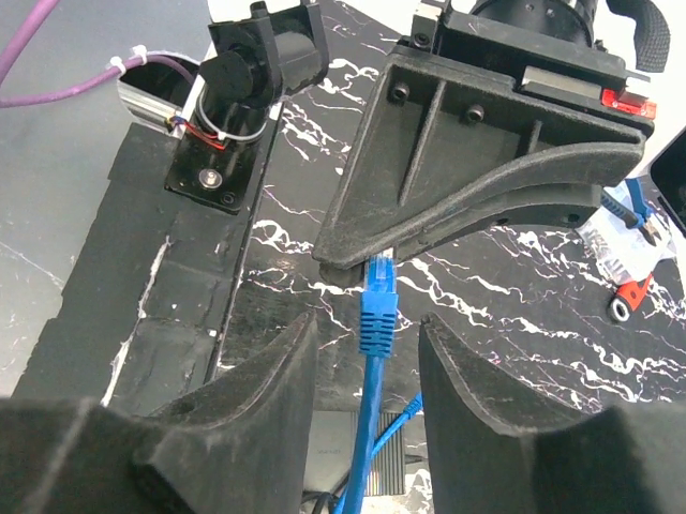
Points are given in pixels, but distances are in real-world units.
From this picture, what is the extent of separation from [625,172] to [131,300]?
1.139 feet

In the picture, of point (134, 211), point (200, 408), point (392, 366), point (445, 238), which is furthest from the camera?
point (392, 366)

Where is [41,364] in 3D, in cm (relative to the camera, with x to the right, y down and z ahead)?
(-20.9, 7.5, 33.3)

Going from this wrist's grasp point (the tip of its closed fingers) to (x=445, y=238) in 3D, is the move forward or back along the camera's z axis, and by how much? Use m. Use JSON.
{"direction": "forward", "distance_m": 0.038}

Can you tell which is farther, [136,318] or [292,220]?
[292,220]

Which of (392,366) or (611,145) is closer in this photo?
(611,145)

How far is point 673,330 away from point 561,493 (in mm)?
801

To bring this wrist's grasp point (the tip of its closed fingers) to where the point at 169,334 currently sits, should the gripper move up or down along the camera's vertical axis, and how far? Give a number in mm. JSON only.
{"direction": "down", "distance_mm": 43}

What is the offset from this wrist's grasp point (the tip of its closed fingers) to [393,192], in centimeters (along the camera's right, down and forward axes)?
(1.7, -4.3, 2.2)

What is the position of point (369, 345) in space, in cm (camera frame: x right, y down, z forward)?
(0.9, 3.0, 15.8)

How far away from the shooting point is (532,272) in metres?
0.584

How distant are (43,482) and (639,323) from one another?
761 millimetres

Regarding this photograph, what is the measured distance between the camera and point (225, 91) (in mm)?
383

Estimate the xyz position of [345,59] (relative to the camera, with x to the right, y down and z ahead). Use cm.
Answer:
(0.4, -24.9, 58.6)

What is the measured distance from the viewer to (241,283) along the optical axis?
418 millimetres

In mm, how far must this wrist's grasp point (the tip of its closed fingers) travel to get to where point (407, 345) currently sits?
329

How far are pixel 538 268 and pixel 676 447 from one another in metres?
0.610

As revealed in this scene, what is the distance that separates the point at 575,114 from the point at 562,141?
1.1 centimetres

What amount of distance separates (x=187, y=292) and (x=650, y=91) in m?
0.350

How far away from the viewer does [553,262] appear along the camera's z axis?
610 millimetres

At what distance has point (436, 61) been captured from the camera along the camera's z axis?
172 mm

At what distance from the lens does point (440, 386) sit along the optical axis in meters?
0.096

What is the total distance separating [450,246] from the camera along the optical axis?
0.540 m

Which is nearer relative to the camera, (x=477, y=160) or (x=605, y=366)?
(x=477, y=160)

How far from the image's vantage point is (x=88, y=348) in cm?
34.9

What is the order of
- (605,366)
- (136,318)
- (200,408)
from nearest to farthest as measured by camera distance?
1. (200,408)
2. (136,318)
3. (605,366)

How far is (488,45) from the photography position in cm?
16.8
